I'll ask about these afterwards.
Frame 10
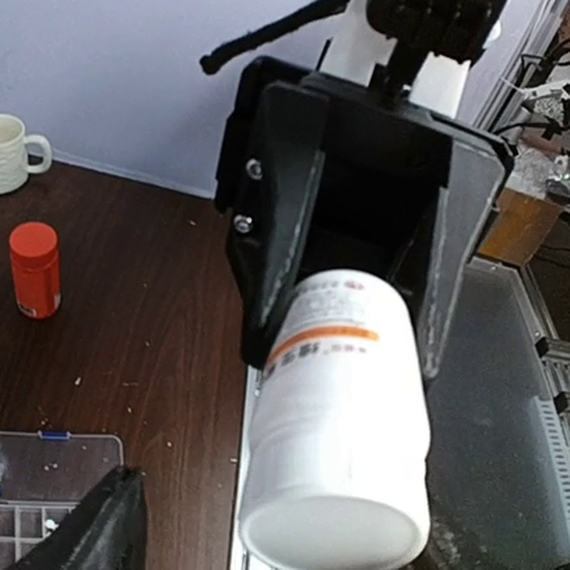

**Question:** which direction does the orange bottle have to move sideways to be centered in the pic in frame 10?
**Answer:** right

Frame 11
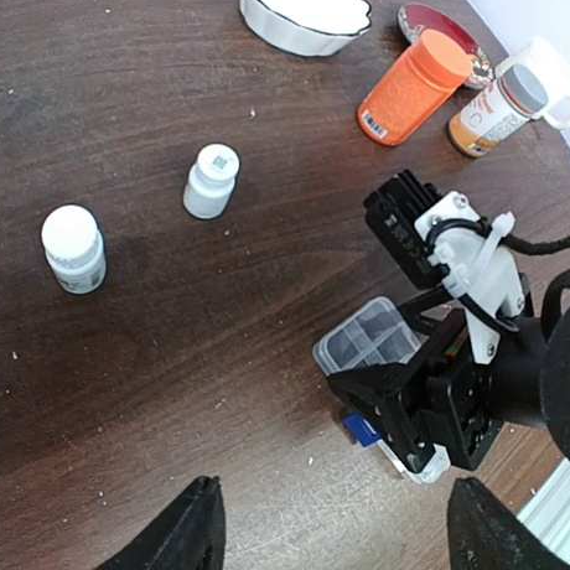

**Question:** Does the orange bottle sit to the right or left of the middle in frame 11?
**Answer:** right

